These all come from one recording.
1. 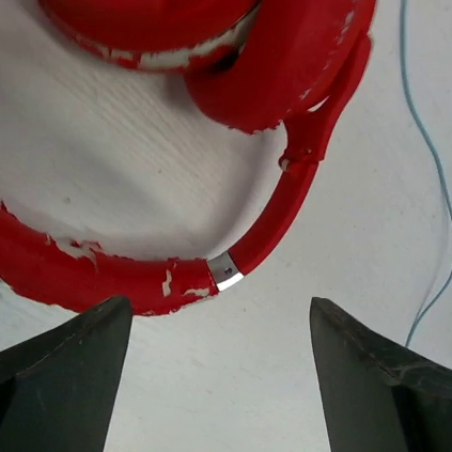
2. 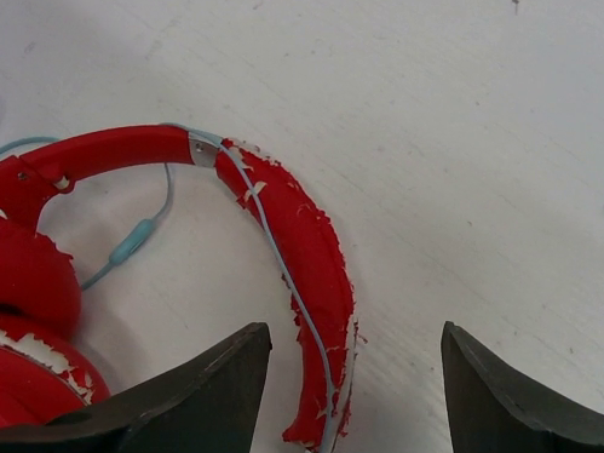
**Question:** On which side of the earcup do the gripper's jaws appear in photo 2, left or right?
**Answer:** right

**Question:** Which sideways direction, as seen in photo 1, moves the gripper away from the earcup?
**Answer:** left

